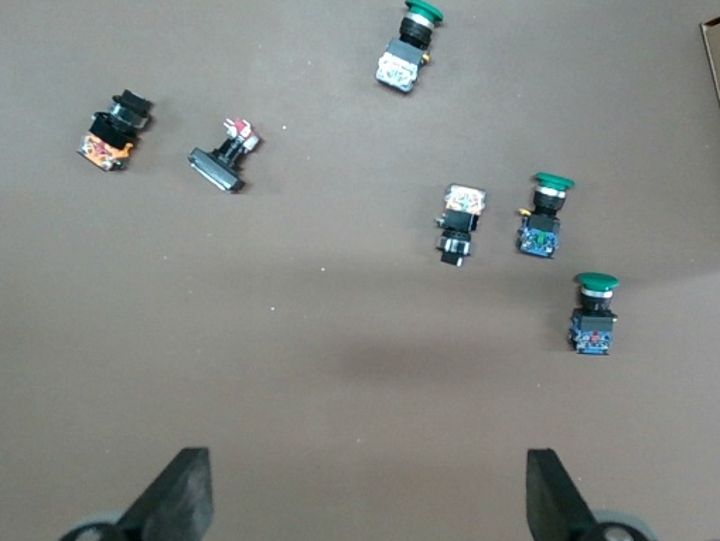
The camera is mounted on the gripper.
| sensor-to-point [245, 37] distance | 52.8 cm |
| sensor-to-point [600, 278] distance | 52.3 cm |
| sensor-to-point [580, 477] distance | 58.1 cm |
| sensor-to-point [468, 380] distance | 57.2 cm |
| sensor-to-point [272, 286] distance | 57.1 cm |
